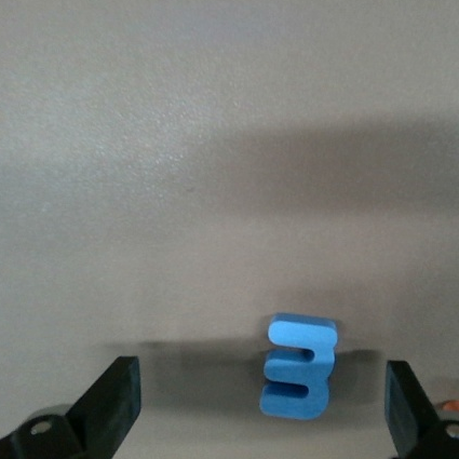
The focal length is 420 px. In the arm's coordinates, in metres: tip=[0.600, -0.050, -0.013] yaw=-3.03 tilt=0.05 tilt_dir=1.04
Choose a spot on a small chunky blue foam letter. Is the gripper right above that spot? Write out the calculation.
Small chunky blue foam letter: pixel (297, 390)
Spot straight below the gripper: (263, 380)
Gap right in the image ≈ 0.014 m
Gap up in the image ≈ 0.000 m
Image right, in the arm's axes = (cos(yaw), sin(yaw)) = (cos(-3.03), sin(-3.03)) = (-0.994, -0.111)
Image up, in the arm's axes = (-sin(yaw), cos(yaw)) = (0.111, -0.994)
Move = gap right * image right + gap up * image up = 0.014 * (-0.994, -0.111) + 0.000 * (0.111, -0.994) = (-0.014, -0.002) m
New position = tip + move = (0.600, -0.050) + (-0.014, -0.002) = (0.586, -0.052) m
Length of the move = sqrt((-0.014)^2 + (-0.002)^2) = 0.014 m
Lined up (within 0.02 m)? 0.014 < 0.02, so yes
